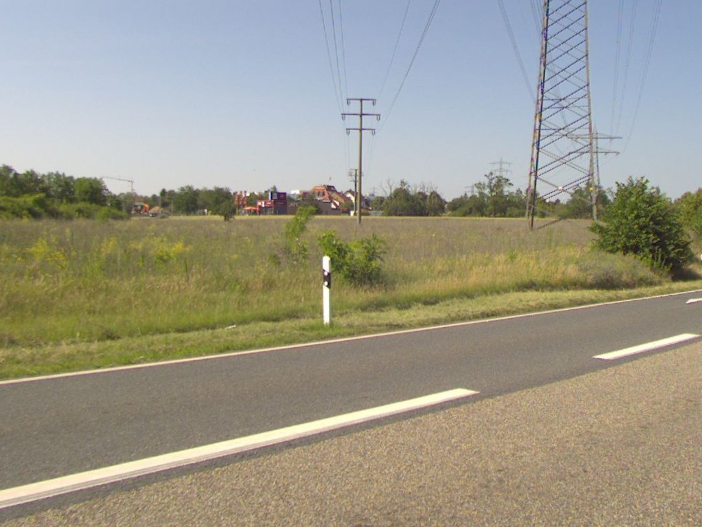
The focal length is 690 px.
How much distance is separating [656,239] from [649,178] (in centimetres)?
304

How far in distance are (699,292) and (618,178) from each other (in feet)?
38.6

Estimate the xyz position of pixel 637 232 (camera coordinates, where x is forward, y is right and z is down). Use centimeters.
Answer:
(2836, 1202, -125)

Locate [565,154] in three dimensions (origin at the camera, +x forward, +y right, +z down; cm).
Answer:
(6200, 1974, -964)

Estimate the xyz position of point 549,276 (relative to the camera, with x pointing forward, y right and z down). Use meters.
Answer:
(19.49, 5.70, 0.34)

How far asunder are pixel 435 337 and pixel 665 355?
3.10 m

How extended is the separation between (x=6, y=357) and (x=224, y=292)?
6.22m

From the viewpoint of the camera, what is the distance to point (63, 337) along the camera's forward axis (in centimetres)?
1000

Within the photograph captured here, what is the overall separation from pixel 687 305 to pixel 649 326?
437 centimetres

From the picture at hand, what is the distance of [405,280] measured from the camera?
1768cm

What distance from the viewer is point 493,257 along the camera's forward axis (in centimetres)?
2419

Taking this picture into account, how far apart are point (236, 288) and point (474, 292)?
549 cm

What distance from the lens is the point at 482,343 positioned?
9526 millimetres

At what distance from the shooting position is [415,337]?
10082mm

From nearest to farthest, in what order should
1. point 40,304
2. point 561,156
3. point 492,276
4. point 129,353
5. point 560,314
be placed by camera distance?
point 129,353 < point 40,304 < point 560,314 < point 492,276 < point 561,156

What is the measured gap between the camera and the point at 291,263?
772 inches

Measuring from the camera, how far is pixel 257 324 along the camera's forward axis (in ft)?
37.1

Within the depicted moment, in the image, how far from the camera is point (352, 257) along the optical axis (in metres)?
17.2

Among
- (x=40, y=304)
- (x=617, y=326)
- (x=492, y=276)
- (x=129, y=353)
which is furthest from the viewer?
(x=492, y=276)

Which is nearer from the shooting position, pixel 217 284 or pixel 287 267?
pixel 217 284

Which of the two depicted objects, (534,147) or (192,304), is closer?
(192,304)

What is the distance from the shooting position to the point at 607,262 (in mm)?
23516

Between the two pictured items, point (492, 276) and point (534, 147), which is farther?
point (534, 147)
